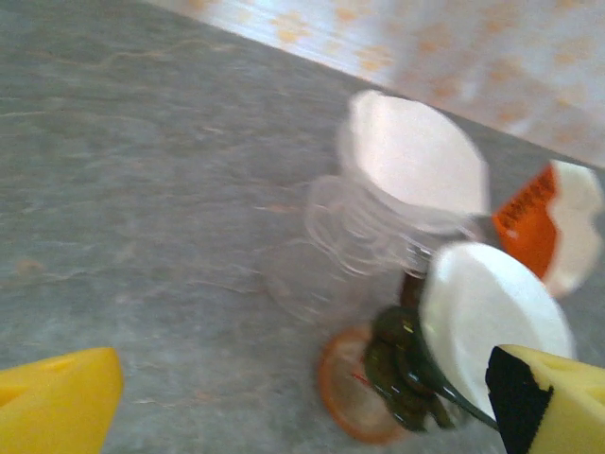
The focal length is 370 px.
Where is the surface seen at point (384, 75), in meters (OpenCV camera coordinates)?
(0.147, -0.260, 0.630)

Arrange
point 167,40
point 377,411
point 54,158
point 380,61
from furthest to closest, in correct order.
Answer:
point 380,61, point 167,40, point 54,158, point 377,411

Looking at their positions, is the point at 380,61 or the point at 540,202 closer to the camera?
the point at 540,202

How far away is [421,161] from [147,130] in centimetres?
32.1

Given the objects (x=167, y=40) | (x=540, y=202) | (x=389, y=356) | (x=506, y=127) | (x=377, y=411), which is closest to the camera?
(x=389, y=356)

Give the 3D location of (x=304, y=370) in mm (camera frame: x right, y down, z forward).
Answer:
(6, 132, 344)

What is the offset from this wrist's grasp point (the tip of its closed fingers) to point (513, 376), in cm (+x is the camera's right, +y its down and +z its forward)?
(4.7, -0.1, -1.1)

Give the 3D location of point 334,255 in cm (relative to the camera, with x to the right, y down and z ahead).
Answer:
(2.8, 2.1, 28.4)

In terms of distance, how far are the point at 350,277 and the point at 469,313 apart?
19.0 centimetres

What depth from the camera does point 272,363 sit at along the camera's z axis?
1.106 feet

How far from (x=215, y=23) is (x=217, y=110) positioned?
0.614 ft

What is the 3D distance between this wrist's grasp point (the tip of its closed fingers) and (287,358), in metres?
0.27

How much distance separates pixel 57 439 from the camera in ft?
0.24

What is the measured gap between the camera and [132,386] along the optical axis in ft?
0.95

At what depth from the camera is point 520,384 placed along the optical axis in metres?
0.08

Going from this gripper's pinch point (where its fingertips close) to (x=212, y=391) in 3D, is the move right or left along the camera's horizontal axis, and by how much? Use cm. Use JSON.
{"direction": "left", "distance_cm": 7.3}

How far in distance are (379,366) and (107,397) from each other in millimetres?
218

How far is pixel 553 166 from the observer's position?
452mm

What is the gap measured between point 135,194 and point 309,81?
1.088 ft

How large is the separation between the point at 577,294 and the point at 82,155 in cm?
66.7

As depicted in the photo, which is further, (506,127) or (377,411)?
(506,127)

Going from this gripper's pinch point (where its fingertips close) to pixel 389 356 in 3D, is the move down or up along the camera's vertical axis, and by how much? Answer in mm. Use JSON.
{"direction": "down", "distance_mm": 61}

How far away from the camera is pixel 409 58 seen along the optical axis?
1.978ft

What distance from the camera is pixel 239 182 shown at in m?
0.43

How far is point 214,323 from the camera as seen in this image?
0.34m

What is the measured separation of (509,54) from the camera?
591 mm
